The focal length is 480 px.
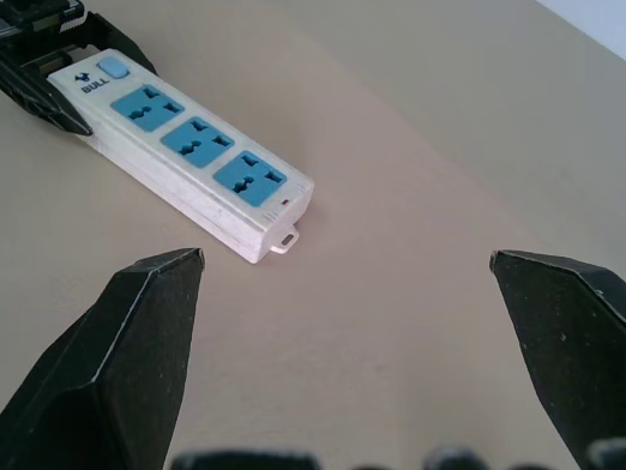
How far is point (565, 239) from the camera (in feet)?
1.27

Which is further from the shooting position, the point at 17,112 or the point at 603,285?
the point at 17,112

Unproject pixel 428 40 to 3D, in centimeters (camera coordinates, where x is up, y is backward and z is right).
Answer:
(20.1, -48.0, 11.9)

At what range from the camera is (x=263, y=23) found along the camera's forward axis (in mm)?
435

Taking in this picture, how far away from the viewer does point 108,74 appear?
0.971ft

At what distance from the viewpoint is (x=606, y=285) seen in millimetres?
73

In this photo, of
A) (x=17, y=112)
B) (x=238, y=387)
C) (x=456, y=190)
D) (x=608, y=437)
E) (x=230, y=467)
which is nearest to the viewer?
(x=230, y=467)

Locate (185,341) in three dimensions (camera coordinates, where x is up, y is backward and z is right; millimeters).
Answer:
(-21, -94, -25)

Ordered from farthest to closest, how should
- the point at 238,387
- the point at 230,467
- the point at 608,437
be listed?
the point at 238,387
the point at 608,437
the point at 230,467

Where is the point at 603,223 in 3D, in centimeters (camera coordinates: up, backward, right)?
(1.0, -40.6, 25.1)

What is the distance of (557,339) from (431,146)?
35.4cm

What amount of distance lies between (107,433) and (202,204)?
0.22 metres

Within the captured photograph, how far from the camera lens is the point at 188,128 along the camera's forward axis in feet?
0.94

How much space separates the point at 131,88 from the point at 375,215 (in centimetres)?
18.9

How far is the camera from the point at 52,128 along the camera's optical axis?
310mm

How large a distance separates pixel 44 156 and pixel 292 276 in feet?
0.57

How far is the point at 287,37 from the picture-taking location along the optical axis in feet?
1.42

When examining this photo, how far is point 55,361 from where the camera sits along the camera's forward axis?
0.06 metres

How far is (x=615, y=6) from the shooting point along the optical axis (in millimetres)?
504

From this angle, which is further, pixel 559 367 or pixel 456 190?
pixel 456 190

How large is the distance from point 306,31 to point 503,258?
1.316 ft

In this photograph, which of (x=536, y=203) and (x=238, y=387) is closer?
(x=238, y=387)

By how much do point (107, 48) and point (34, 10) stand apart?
46 millimetres
